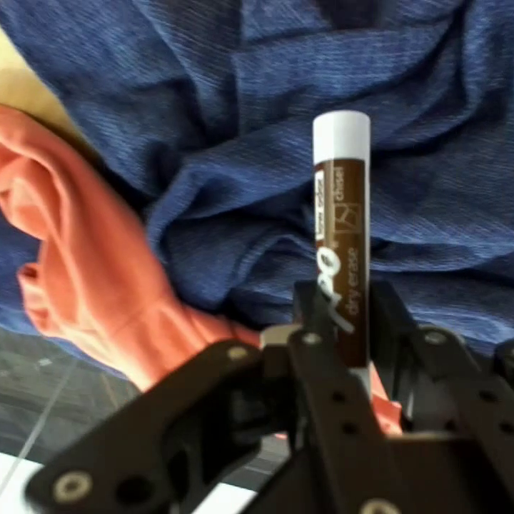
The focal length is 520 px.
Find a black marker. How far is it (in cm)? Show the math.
Position in the image: (345, 220)
Opposite edges: (315, 239), (369, 239)
Apparent span = 369 - 315 = 54 px
Actual span ≈ 1.6 cm
Depth = focal length × actual span / apparent span = 520 × 1.6 / 54 = 15.4 cm
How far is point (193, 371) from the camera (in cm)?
11.2
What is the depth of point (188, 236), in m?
0.406
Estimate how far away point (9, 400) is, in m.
2.942
